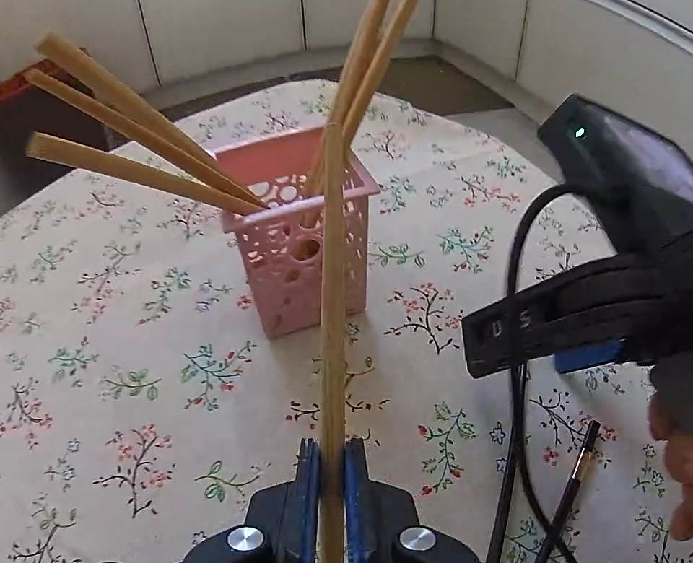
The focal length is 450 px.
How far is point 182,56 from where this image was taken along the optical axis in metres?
1.008

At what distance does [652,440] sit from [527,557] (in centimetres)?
11.6

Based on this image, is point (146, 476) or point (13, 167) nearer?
point (146, 476)

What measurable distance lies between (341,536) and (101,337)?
0.250 metres

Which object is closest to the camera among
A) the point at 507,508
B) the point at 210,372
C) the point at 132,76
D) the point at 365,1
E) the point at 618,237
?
the point at 618,237

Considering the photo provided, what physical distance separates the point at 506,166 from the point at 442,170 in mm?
68

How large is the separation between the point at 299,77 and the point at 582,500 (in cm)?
123.7

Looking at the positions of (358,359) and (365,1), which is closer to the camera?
(358,359)

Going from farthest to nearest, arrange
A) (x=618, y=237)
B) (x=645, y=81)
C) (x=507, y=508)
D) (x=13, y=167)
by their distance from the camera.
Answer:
(x=13, y=167), (x=645, y=81), (x=507, y=508), (x=618, y=237)

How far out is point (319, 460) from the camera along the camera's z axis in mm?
112

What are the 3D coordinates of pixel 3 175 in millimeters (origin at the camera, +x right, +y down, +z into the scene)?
(-766, -273, 772)

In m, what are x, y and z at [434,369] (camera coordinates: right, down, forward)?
(0.053, 0.052, 0.261)

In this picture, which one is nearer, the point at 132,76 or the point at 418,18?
the point at 132,76

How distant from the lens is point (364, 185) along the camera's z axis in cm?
21.9

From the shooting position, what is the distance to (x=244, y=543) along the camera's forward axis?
0.071 m

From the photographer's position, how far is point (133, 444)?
22.9 cm

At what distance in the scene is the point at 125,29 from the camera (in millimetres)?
880

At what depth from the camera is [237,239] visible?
211mm

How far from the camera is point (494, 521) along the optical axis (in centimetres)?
19.8

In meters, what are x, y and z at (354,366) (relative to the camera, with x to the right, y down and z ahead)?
(0.005, 0.051, 0.265)

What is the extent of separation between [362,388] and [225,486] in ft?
0.316

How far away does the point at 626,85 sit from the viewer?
2.237ft

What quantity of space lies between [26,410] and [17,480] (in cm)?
5.3
